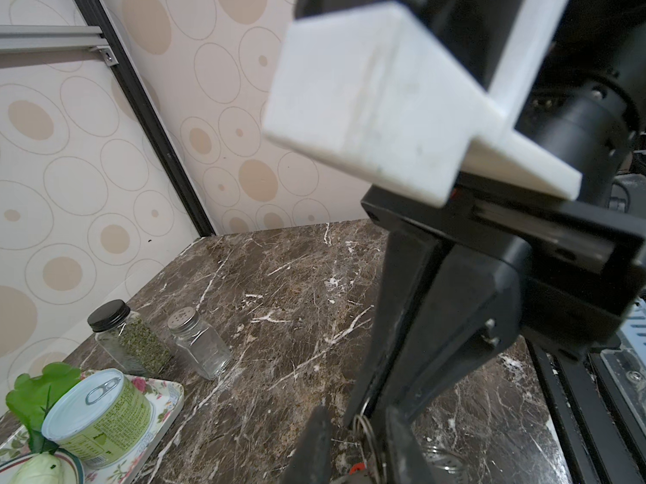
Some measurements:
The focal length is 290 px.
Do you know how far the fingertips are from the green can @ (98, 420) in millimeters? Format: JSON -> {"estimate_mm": 341}
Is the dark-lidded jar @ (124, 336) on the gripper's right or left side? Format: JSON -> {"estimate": "left"}
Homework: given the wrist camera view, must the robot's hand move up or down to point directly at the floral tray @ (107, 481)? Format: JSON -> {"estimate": "down"}
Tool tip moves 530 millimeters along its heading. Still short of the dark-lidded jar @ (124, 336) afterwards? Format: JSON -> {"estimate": false}
